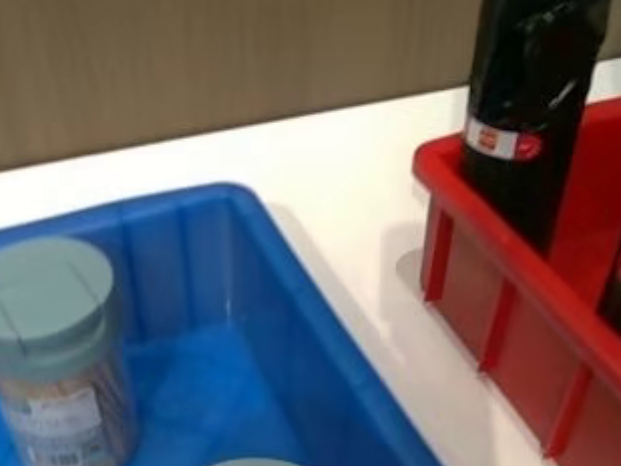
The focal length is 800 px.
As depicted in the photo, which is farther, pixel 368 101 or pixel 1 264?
pixel 368 101

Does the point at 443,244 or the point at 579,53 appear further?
the point at 443,244

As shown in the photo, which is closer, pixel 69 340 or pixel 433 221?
pixel 69 340

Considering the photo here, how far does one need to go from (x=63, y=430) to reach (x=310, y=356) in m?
0.085

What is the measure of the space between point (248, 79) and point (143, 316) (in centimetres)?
20.6

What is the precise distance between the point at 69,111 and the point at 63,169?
0.034 m

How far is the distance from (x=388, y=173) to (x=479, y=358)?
0.160 metres

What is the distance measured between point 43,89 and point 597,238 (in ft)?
0.997

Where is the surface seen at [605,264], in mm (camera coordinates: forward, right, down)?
(391, 139, 15)

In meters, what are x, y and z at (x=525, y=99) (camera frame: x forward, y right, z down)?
(0.284, 0.073, -0.046)

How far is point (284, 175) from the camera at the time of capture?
459mm

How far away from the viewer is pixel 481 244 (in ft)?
0.991

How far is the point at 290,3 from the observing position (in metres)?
0.465

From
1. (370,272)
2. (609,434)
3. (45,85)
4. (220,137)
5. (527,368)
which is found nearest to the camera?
(609,434)

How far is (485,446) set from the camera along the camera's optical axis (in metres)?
0.307

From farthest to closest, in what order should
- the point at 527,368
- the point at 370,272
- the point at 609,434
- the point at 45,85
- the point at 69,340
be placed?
the point at 45,85, the point at 370,272, the point at 527,368, the point at 609,434, the point at 69,340

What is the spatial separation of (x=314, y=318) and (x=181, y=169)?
0.227m

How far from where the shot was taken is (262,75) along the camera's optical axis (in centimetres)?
48.5

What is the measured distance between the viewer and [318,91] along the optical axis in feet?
1.665

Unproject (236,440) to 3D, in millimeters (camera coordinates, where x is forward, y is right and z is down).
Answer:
(295, -28, 79)

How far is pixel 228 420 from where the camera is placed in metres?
0.303

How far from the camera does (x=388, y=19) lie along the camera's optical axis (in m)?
0.497

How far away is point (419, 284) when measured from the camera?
1.258 feet
